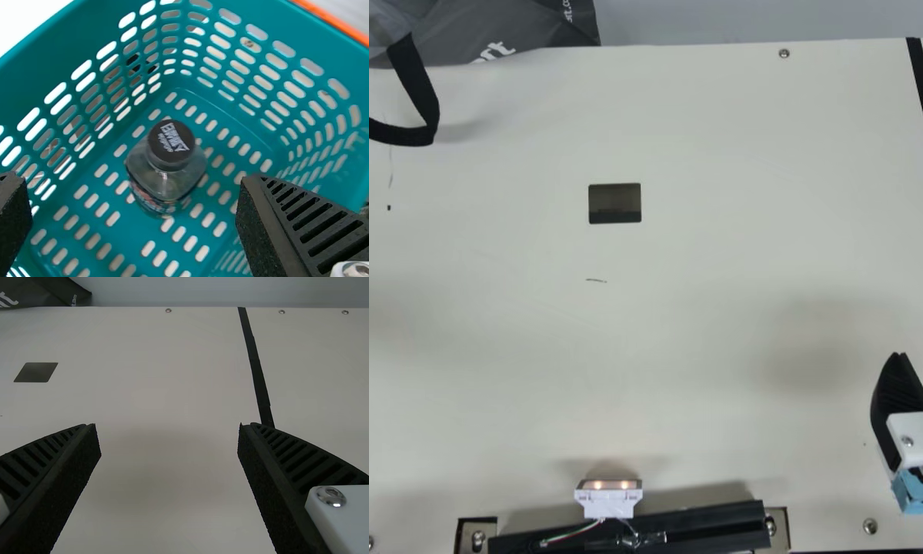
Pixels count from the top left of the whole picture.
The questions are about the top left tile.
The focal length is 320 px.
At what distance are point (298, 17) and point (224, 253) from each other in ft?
0.843

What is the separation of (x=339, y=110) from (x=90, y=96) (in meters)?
0.255

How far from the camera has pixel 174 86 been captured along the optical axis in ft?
1.541

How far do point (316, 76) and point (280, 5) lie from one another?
0.081 m

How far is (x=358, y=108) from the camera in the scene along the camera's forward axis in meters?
0.312

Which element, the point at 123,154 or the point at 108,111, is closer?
the point at 108,111

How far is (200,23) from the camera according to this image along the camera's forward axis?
378mm

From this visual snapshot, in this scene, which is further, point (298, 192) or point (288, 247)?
point (298, 192)

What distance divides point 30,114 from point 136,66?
0.149 metres

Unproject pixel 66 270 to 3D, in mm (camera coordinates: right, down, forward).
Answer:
(-136, 152, 351)

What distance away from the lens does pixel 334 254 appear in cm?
7.9

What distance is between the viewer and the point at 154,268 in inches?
14.37

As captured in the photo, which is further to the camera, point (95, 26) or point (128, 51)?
point (128, 51)

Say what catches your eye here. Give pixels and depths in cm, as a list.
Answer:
- teal basket (69, 39): 26.4 cm

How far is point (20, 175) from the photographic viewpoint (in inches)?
11.81

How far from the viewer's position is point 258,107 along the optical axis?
42.5 cm

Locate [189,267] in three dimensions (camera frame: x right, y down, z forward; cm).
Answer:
(0.6, 15.1, 37.1)

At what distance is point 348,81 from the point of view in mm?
321
